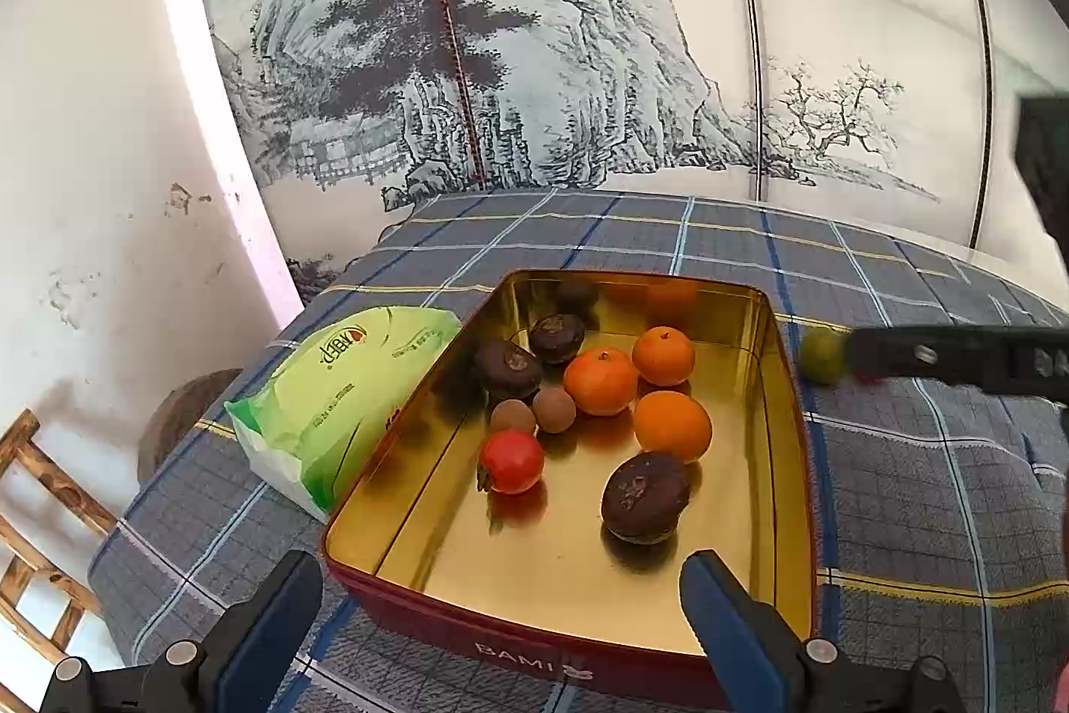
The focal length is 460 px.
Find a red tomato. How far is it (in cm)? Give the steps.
Pixel: (510, 458)
Endpoints: (506, 494), (516, 430)
Span in pixels = √((516 - 506)² + (494 - 430)²) = 65 px
Actual span ≈ 3.1 cm
Distance from the camera = focal length · actual span / span in pixels = 460 · 3.1 / 65 = 21.9 cm
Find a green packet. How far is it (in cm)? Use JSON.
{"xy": [323, 411], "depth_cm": 21.5}
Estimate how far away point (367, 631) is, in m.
0.18
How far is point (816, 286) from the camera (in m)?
0.34
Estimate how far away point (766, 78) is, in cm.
49.6
